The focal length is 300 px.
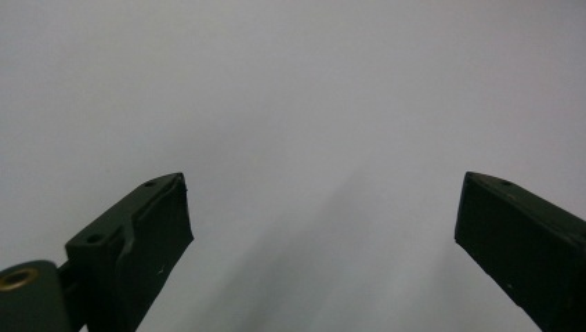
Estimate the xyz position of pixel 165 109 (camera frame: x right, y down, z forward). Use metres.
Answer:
(-0.077, -0.034, 0.182)

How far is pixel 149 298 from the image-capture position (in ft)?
0.239

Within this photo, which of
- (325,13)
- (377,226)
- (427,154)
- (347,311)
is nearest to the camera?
(347,311)

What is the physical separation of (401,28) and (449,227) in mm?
167

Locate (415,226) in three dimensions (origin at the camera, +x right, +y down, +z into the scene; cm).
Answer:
(6.1, 3.0, 14.8)

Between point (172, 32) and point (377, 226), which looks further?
point (172, 32)

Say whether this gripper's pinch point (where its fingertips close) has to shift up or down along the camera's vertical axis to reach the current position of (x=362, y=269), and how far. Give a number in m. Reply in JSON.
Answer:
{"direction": "down", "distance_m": 0.041}

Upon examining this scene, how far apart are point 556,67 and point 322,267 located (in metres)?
0.230

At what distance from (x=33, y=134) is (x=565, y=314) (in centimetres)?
23.5

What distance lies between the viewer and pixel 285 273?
13.4cm

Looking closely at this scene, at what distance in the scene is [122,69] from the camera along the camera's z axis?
0.200 metres

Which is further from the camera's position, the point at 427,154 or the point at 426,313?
the point at 427,154

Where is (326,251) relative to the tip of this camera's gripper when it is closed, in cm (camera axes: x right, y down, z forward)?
(0.6, 3.3, 2.7)

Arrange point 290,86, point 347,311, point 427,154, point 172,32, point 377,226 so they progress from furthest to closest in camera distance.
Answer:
point 172,32 → point 290,86 → point 427,154 → point 377,226 → point 347,311

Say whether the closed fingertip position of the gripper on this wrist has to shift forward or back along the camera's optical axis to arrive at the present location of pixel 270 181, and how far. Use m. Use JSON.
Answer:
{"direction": "forward", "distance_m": 0.046}

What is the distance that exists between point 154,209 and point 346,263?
9.2cm

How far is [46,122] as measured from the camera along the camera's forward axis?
0.571 ft

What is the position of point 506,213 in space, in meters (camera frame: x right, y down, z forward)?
(0.054, 0.012, 0.074)

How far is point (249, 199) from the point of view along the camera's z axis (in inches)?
6.00

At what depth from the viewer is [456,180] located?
0.163 m

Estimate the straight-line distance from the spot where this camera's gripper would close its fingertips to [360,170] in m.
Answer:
0.058

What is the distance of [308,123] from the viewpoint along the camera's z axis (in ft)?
0.591

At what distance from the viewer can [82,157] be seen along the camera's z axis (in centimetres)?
16.3

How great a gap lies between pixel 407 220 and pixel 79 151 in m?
0.179

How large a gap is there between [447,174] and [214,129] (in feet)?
0.439

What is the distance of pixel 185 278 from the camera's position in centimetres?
13.1

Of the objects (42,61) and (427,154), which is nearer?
(427,154)
